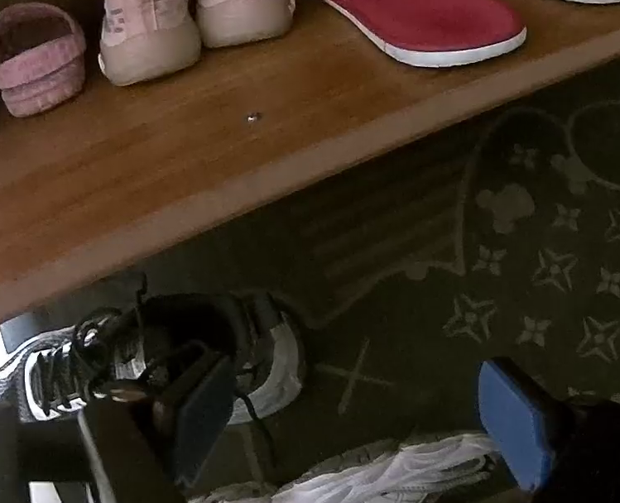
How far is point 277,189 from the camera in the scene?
286 mm

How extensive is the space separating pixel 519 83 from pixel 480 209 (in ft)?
0.760

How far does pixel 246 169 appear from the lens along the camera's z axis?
0.935 feet

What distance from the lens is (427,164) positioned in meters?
0.556

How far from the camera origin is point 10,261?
0.267 m

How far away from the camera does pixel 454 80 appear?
1.021ft

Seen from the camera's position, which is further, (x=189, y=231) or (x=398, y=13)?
(x=398, y=13)

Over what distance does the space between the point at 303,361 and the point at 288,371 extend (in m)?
0.022

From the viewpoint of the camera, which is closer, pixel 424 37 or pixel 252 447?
pixel 424 37

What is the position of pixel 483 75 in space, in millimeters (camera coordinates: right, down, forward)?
(91, -93, 310)

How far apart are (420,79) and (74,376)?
0.294 m

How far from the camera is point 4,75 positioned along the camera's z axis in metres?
0.355

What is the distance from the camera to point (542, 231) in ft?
1.746

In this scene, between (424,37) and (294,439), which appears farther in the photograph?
(294,439)

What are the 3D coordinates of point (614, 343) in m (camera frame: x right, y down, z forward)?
(0.264, 0.083, 0.491)

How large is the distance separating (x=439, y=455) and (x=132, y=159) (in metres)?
0.249

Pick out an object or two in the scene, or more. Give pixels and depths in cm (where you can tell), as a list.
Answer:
- dark patterned floor mat [581,244]: 52.8 cm
- fold-down wooden shoe shelf [199,178]: 28.7 cm
- white-and-grey mesh trainer [372,483]
- black-and-grey laced running shoe [151,351]: 40.1 cm

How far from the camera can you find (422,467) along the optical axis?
0.358 m
